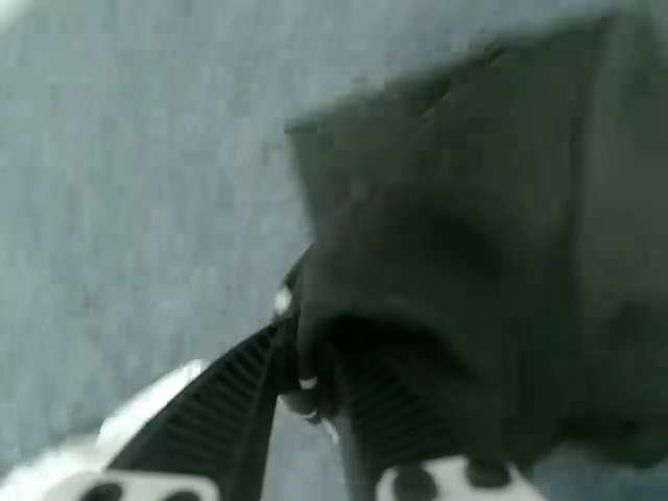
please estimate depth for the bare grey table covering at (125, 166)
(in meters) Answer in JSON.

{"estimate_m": 0.274}

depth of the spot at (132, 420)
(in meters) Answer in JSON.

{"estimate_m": 0.231}

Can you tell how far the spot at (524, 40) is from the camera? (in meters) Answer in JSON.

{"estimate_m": 0.215}

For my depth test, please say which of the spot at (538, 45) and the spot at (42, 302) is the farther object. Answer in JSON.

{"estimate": "spot at (42, 302)"}

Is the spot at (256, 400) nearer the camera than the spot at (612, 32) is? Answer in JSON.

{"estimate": true}

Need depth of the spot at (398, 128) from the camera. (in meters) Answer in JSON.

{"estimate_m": 0.226}

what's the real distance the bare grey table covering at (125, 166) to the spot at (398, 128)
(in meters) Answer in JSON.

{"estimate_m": 0.159}

